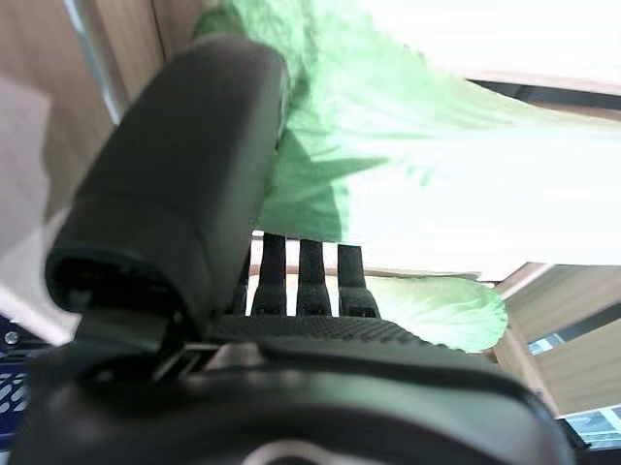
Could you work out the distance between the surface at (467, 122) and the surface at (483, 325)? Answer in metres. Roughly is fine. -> A string stretched from the surface at (467, 122) to the surface at (483, 325) would measure 0.23 m.
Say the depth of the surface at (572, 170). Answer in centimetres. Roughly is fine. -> The distance from the camera to the surface at (572, 170) is 13 cm.
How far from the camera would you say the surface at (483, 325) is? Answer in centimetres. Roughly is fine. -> The camera is separated from the surface at (483, 325) by 28 cm.
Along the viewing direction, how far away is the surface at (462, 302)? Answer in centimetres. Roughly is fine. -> The depth of the surface at (462, 302) is 27 cm.
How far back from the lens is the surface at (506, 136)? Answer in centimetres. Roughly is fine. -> The depth of the surface at (506, 136) is 13 cm.
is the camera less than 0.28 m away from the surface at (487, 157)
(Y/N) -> Y
